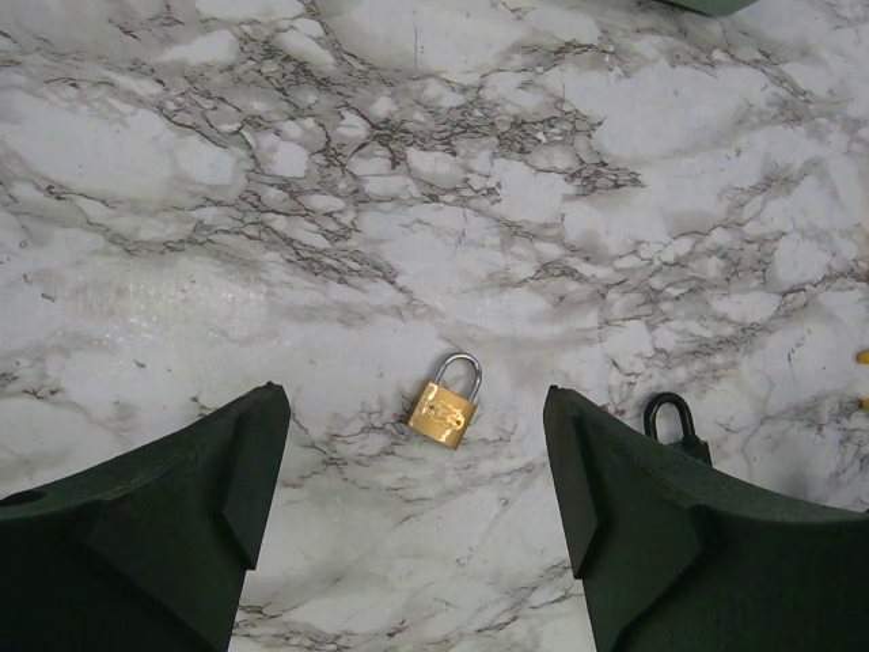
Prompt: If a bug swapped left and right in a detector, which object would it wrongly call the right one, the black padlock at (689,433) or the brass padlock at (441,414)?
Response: The brass padlock

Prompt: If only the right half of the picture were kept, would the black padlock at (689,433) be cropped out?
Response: No

